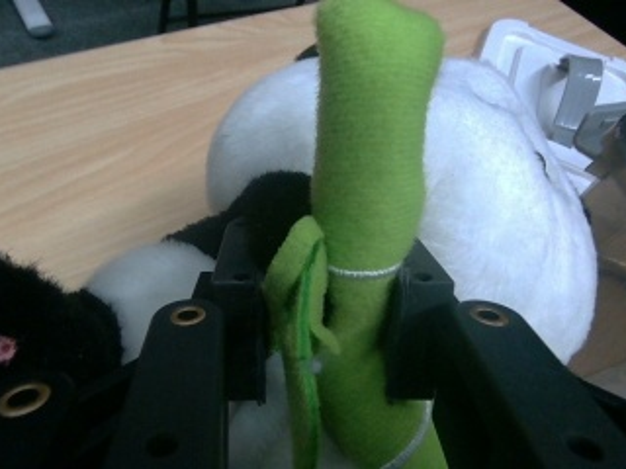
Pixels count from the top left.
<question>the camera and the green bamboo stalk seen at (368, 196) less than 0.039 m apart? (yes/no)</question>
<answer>no</answer>
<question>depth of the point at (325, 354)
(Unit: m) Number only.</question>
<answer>0.078</answer>
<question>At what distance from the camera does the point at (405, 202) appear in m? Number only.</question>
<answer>0.073</answer>
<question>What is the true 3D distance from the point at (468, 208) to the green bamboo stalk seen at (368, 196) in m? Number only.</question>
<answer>0.035</answer>
